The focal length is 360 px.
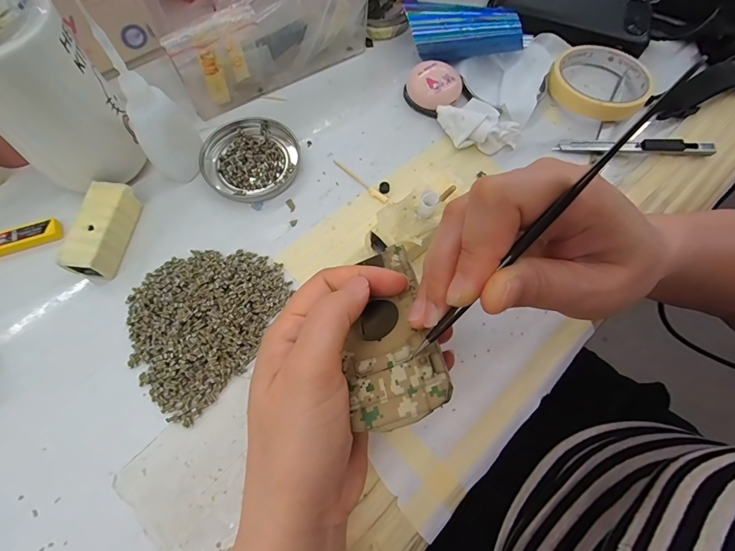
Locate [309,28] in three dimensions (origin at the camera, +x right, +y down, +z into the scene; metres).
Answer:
(-0.050, -0.212, 0.309)

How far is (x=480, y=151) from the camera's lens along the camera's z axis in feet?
1.036

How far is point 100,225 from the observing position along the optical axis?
0.249 m

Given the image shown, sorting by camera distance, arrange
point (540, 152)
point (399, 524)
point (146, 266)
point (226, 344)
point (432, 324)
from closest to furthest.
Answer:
point (432, 324)
point (399, 524)
point (226, 344)
point (146, 266)
point (540, 152)

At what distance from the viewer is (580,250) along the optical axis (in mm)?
145

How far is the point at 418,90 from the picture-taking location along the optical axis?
319mm

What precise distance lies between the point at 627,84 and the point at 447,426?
0.370m

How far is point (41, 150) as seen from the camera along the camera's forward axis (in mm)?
243

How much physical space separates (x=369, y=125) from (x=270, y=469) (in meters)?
0.283

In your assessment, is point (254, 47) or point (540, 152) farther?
point (540, 152)

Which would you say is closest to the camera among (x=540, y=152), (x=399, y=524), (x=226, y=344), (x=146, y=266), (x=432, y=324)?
(x=432, y=324)

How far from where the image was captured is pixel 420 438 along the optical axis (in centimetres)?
22.7

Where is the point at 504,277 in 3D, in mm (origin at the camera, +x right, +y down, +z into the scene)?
(47, 1, 124)

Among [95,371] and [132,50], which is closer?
[95,371]

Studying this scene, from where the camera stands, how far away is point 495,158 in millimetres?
318

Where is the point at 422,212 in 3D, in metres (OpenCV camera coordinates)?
(0.038, -0.044, 0.250)

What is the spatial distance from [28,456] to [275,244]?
0.199 meters

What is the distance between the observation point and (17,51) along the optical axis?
0.202 metres

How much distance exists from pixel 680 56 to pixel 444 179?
332mm

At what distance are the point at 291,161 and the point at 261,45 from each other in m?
0.095

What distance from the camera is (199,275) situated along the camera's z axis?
26.1cm

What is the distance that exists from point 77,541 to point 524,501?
318mm

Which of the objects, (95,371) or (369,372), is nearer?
(369,372)
